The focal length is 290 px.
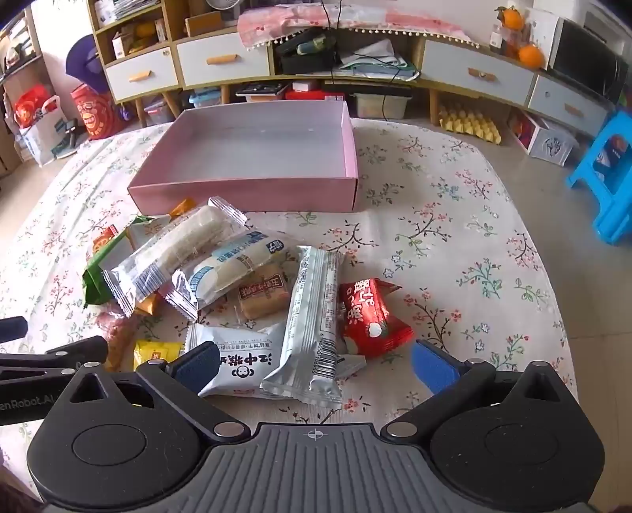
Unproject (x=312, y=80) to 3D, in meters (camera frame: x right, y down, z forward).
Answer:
(-0.017, -0.733, 0.956)

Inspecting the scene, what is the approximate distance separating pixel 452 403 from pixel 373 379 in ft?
0.492

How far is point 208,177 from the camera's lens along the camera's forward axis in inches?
13.64

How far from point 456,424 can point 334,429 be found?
0.027 metres

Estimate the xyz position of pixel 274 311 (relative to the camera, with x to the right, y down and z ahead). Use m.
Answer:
(-0.034, 0.031, 0.237)

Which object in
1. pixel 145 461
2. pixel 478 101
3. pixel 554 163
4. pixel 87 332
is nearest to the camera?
pixel 145 461

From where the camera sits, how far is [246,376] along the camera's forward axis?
7.43 inches

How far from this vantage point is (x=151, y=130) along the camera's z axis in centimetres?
44.0

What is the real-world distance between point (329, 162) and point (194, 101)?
1.046 m

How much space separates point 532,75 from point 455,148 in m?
0.904

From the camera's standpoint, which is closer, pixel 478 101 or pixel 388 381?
pixel 388 381

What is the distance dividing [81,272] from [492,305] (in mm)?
439

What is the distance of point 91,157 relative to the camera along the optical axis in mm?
414

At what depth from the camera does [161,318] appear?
0.775 ft

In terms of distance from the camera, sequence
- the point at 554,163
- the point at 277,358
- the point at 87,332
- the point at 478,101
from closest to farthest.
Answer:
the point at 277,358, the point at 87,332, the point at 554,163, the point at 478,101

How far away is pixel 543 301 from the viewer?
233 millimetres

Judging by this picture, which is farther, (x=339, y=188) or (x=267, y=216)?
(x=267, y=216)

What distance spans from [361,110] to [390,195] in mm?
912

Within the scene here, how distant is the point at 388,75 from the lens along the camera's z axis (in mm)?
848

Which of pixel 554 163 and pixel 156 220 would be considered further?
pixel 554 163

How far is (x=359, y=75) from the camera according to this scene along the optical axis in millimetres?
872

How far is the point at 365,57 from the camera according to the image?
85.3cm

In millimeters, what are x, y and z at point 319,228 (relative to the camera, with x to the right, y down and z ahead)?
(3, -44, 294)
